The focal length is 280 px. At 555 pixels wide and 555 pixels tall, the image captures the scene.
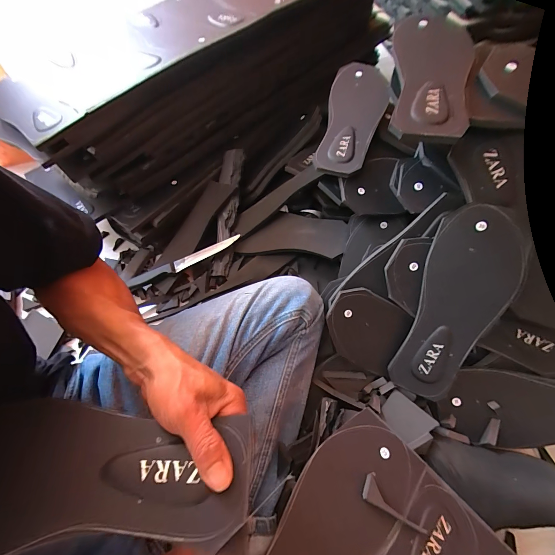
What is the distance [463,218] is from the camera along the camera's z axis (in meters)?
0.337

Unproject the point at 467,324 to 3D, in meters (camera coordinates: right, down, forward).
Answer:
(0.241, 0.059, 0.351)

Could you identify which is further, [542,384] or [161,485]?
[542,384]

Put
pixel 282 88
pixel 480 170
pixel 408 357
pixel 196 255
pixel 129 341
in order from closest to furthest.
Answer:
pixel 129 341 < pixel 480 170 < pixel 408 357 < pixel 196 255 < pixel 282 88

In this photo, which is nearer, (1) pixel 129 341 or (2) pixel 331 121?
(1) pixel 129 341

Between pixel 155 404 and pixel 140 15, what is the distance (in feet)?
2.494

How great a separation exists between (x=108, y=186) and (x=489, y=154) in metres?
0.569

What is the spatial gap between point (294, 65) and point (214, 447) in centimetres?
68.9

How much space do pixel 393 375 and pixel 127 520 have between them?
13.22 inches

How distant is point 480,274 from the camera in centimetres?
34.3

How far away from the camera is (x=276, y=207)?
1.753 ft

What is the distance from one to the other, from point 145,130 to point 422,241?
449 millimetres

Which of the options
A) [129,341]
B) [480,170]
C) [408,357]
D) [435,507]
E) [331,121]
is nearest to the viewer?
[129,341]

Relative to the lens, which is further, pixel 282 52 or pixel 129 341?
pixel 282 52

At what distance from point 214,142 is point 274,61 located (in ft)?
0.649

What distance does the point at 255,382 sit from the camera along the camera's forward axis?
0.365 meters

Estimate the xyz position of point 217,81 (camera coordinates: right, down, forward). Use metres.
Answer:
(-0.107, -0.351, 0.495)

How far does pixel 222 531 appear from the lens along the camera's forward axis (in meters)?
0.184

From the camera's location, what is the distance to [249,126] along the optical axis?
1.923ft

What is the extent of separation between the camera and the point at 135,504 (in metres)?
0.190

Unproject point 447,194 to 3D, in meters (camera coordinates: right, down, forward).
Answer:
(0.219, -0.108, 0.356)

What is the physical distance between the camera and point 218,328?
0.370 meters

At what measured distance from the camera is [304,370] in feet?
1.283
